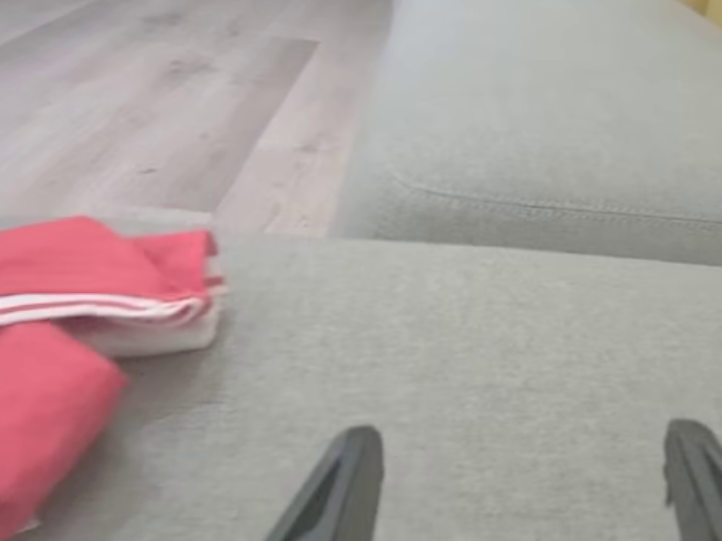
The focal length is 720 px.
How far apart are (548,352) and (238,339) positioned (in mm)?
120

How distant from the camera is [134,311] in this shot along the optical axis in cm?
25.3

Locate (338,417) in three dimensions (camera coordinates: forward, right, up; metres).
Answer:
(0.246, -0.008, -0.049)

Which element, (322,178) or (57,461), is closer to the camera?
(57,461)

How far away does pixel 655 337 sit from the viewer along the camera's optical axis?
291 millimetres

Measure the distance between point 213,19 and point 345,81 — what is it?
2.354 ft

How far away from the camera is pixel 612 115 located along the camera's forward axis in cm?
61.8

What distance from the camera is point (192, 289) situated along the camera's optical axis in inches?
11.04

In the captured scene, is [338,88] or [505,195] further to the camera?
[338,88]

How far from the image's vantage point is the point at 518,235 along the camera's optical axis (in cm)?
53.1

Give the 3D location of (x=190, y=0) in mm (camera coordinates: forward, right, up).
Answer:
(2690, -540, 880)

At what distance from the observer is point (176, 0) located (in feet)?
8.77

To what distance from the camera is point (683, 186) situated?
0.54 metres

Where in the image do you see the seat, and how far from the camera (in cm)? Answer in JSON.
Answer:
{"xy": [520, 411], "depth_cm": 24.6}

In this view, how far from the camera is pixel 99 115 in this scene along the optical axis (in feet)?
5.42

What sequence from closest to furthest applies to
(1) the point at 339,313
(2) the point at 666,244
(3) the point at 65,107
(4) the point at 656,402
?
(4) the point at 656,402
(1) the point at 339,313
(2) the point at 666,244
(3) the point at 65,107

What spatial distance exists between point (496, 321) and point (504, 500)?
0.352 feet

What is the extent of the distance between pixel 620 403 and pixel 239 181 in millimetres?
1191
